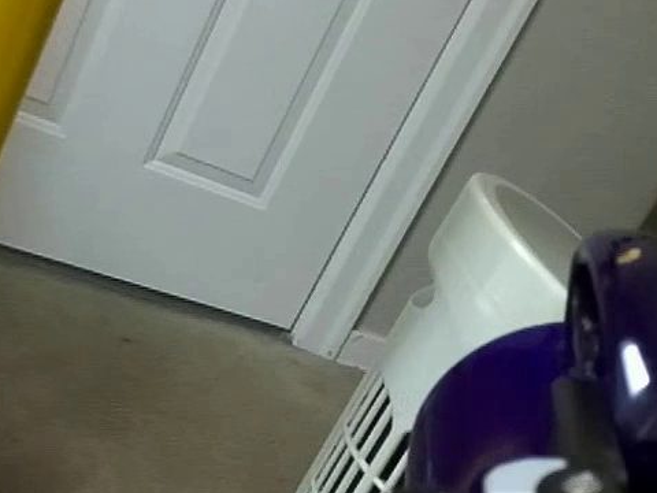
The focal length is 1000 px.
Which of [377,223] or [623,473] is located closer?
[623,473]

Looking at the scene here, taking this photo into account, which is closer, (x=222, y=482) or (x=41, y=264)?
(x=222, y=482)

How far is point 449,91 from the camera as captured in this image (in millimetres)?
1892

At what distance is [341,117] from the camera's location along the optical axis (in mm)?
1889

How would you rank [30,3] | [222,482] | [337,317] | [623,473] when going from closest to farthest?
[623,473]
[30,3]
[222,482]
[337,317]

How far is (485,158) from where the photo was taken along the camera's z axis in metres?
1.990

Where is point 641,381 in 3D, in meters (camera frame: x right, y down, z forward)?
(0.048, 0.021, 0.149)

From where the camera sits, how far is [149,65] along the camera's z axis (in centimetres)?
176.8

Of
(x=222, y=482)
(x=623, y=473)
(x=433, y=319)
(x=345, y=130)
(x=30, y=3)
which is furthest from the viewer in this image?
(x=345, y=130)

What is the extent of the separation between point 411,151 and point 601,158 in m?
0.429

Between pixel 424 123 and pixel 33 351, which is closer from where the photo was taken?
pixel 33 351

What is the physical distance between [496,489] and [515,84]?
6.119ft

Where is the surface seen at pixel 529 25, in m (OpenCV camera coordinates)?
(0.377, -0.411, 1.886)

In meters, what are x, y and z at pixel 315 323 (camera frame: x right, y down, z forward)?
(-0.023, 0.159, 2.063)

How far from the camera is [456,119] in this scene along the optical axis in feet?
6.267

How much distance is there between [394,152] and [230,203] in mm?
323

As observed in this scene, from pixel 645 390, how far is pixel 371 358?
1991 mm

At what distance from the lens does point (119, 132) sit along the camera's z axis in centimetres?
181.2

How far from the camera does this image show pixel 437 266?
0.523 metres

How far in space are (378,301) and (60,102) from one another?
716 millimetres

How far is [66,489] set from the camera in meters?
1.371

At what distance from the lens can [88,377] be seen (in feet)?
5.388

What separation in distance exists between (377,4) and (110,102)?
48.5cm
